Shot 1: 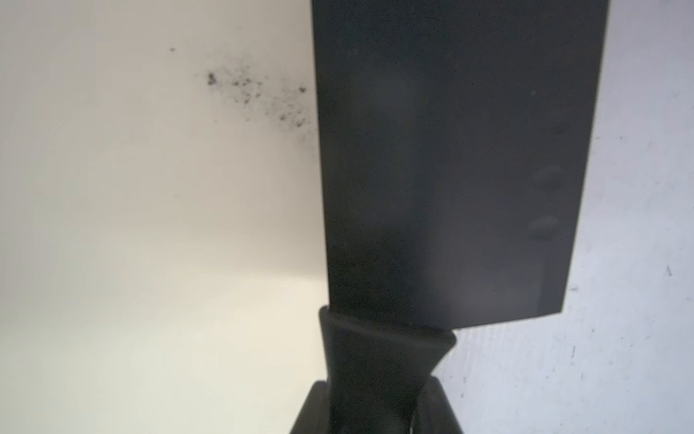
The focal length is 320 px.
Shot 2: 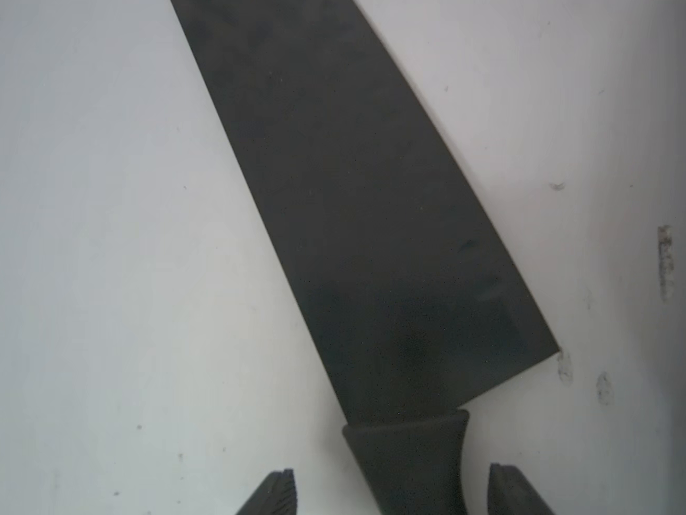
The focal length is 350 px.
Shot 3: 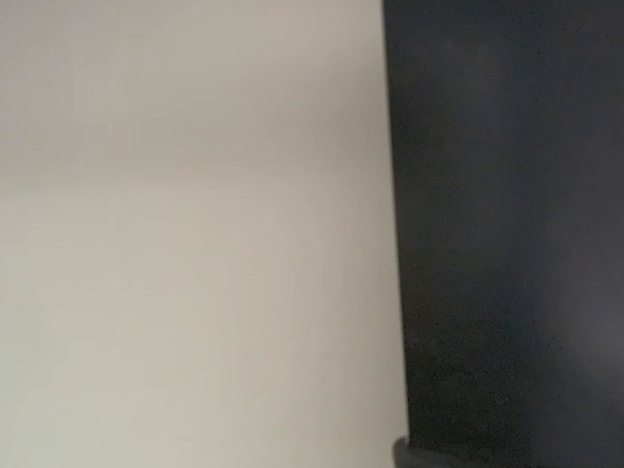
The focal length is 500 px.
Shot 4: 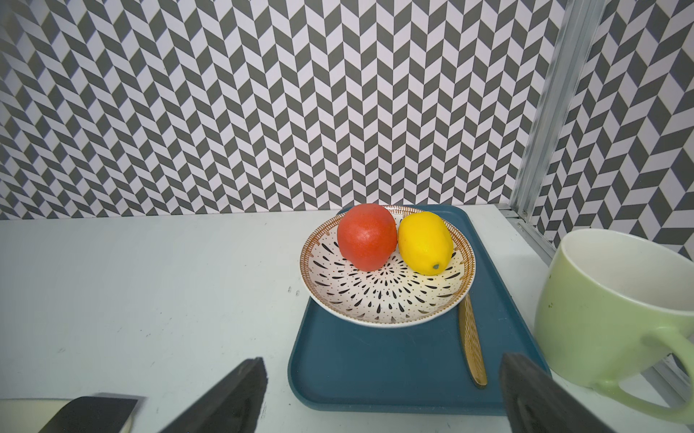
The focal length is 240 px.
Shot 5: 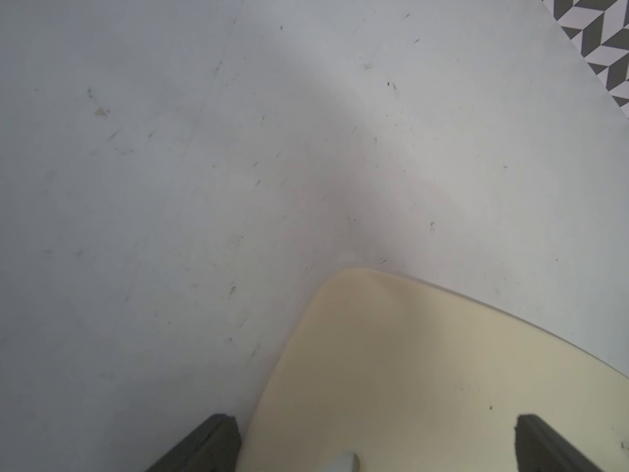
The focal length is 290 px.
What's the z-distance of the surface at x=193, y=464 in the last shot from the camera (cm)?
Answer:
7.6cm
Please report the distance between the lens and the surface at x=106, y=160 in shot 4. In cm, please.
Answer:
43.7cm
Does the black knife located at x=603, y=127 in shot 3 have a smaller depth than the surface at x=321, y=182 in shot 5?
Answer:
yep
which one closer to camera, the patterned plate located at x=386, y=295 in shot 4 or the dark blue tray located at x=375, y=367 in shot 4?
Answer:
the dark blue tray
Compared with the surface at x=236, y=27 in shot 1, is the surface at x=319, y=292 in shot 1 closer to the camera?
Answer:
nope
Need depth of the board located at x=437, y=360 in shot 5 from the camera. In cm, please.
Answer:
13.5cm
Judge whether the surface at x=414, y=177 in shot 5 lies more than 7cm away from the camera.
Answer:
yep
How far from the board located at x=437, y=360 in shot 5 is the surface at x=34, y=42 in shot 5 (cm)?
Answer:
18.9cm
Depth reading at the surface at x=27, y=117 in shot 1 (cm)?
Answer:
10.4cm
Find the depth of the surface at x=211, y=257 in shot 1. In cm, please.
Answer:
12.8cm
